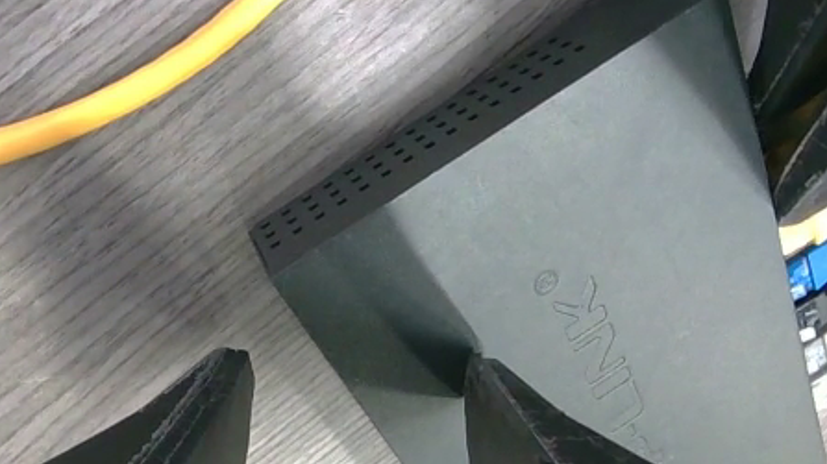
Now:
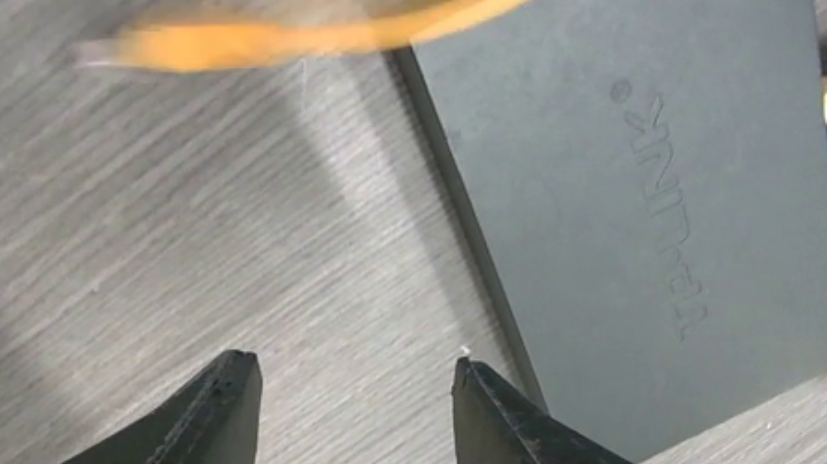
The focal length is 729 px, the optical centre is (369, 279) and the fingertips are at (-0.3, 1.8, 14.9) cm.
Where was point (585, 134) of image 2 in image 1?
[510, 333]
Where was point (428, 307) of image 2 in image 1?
out of view
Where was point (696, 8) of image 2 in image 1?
[623, 180]
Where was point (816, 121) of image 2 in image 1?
[775, 265]
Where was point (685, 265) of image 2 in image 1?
[642, 437]
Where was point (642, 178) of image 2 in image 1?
[583, 363]
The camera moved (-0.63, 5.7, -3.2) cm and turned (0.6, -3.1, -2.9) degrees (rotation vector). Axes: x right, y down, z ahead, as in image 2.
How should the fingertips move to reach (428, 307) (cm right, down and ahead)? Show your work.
In image 1: out of view, so can't triangulate
Depth by eye ≈ 22.1 cm
Right of the camera = (x − centre x) × depth / focal length = (428 − 369) × 22.1 / 729 = 1.8 cm
Down from the camera = (y − centre y) × depth / focal length = (307 − 279) × 22.1 / 729 = 0.8 cm
Offset = (right, down, depth) − fingertips = (1.8, 0.8, 22.1) − (-0.3, 1.8, 14.9) = (2.1, -1.0, 7.2) cm
If I closed now, would that point be between the fingertips? no
